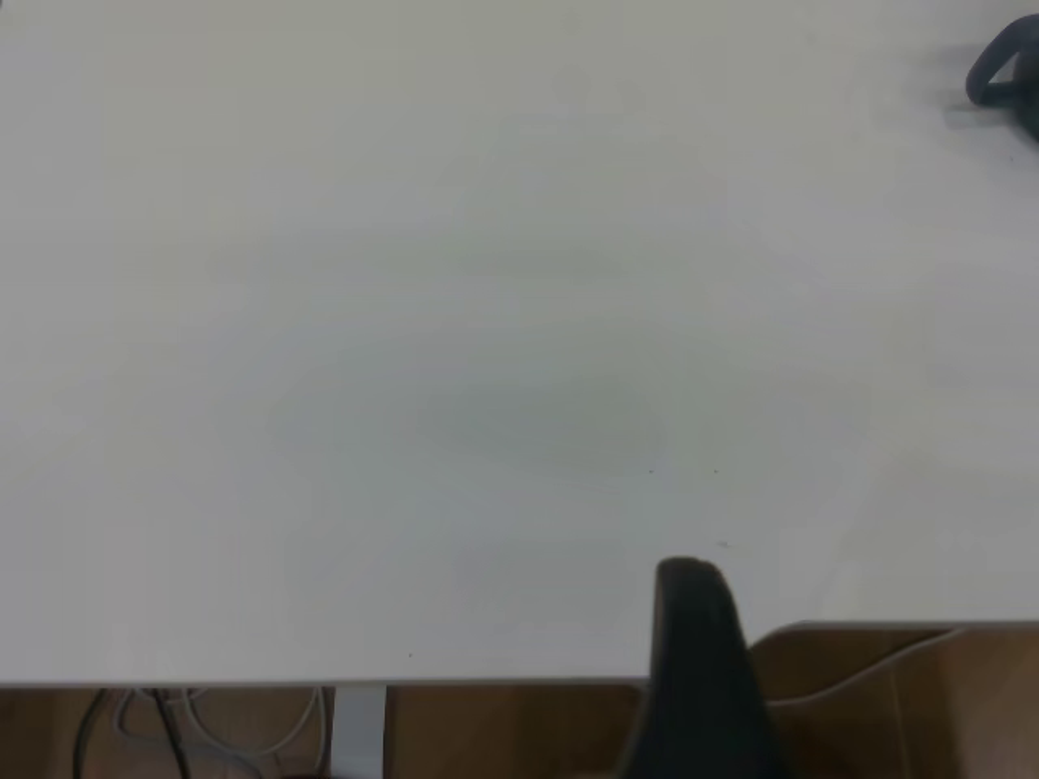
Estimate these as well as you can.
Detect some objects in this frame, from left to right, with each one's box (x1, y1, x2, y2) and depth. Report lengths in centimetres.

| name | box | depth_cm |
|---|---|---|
| black cable | [73, 688, 107, 779] | 123.5 |
| white cable | [182, 686, 326, 771] | 124.4 |

